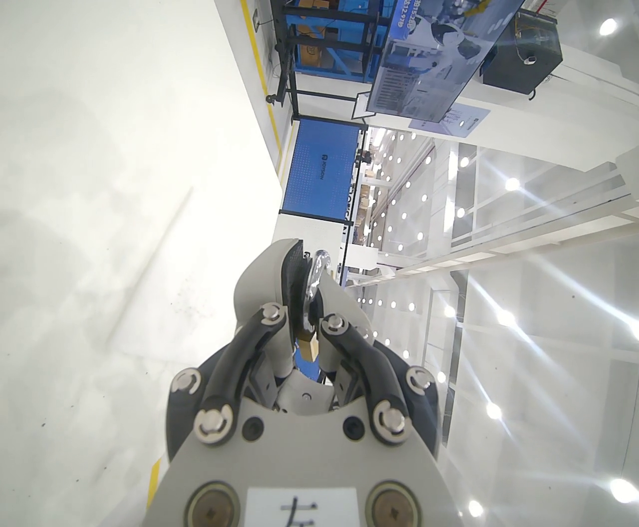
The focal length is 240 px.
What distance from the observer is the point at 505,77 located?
2.500 metres

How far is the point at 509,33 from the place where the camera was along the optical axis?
2.196 meters

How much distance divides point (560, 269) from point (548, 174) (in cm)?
142.2

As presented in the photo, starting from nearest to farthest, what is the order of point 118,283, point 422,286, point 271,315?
point 271,315 < point 118,283 < point 422,286

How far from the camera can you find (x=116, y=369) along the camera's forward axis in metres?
0.227

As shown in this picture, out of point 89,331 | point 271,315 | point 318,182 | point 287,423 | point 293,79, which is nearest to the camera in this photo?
point 287,423

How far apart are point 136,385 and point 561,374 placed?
4.700 meters

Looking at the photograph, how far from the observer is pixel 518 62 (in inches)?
90.65

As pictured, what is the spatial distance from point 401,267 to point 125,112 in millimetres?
5890

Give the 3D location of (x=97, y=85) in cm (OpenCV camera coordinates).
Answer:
(-14.6, -12.2, 14.9)

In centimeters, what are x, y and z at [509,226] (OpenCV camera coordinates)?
(316.4, -58.1, 366.3)

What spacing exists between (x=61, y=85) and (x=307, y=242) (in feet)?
10.644

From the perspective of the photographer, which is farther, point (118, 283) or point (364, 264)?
point (364, 264)

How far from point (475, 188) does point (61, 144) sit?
526.9 cm

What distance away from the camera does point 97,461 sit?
8.63 inches

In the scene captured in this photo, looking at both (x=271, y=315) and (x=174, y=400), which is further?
(x=271, y=315)

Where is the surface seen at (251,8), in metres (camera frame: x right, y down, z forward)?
(-0.434, -1.888, 1.633)

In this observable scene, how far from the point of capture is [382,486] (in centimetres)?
4.9

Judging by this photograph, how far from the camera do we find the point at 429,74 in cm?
199.8

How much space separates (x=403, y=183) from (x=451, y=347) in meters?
3.717

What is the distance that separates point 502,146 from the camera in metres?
3.170

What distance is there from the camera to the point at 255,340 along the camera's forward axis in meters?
0.083

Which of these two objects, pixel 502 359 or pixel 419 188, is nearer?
pixel 502 359
